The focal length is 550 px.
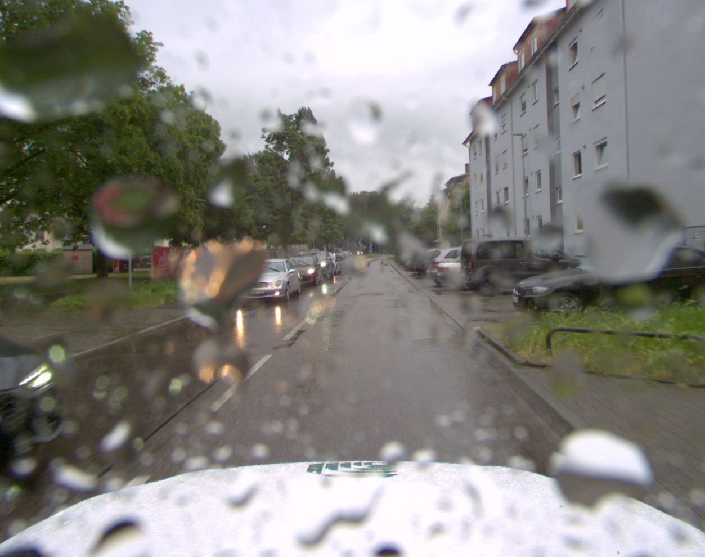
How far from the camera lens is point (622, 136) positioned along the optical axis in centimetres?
2203

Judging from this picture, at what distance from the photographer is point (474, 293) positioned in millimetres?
16470

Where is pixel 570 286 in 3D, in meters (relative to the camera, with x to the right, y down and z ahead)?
(4.23, 0.14, 10.67)

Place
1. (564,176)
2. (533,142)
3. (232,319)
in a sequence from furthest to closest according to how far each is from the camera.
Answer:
1. (533,142)
2. (564,176)
3. (232,319)

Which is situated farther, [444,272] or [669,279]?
[444,272]

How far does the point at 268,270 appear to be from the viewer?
17.2 m

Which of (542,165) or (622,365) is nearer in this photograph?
(622,365)

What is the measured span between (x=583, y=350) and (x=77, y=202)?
1495cm

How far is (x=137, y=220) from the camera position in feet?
55.4

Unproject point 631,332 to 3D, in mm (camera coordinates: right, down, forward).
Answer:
(3496, 654, 6928)

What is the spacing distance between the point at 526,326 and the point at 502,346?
0.59 metres

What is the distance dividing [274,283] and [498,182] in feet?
103

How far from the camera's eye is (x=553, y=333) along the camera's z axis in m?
7.53

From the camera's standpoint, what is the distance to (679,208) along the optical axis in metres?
21.2

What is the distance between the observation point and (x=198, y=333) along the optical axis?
17.4 meters

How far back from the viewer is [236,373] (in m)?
6.88

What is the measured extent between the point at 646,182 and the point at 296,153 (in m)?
24.0

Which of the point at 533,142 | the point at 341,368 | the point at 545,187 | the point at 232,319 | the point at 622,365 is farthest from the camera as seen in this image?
the point at 533,142

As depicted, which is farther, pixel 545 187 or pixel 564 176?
pixel 545 187

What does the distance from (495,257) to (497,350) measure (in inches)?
367

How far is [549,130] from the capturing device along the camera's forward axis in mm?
31094

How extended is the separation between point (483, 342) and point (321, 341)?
2564 millimetres

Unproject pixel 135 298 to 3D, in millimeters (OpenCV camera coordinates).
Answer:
(-6591, 584, 16487)
